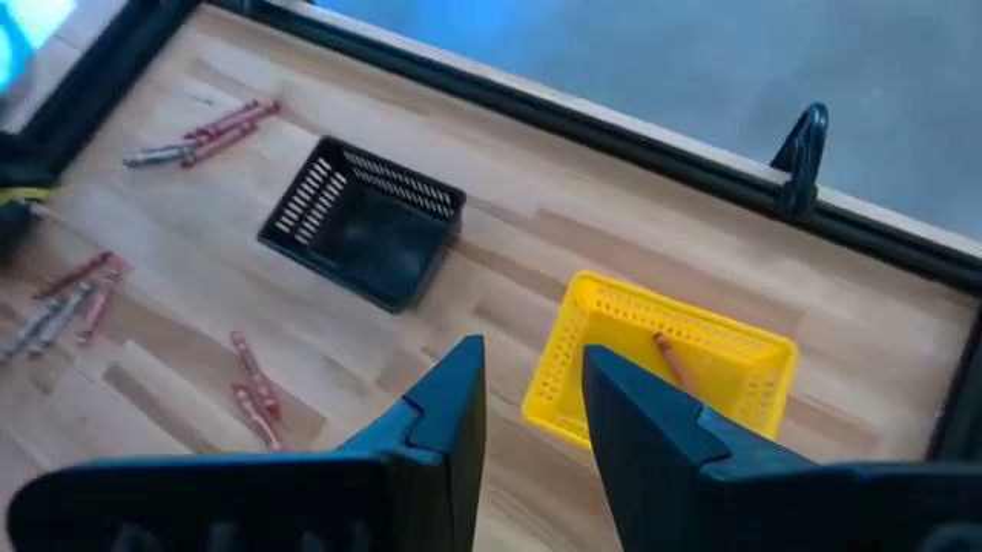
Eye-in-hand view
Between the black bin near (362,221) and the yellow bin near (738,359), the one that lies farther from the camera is the black bin.
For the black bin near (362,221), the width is eleven centimetres.
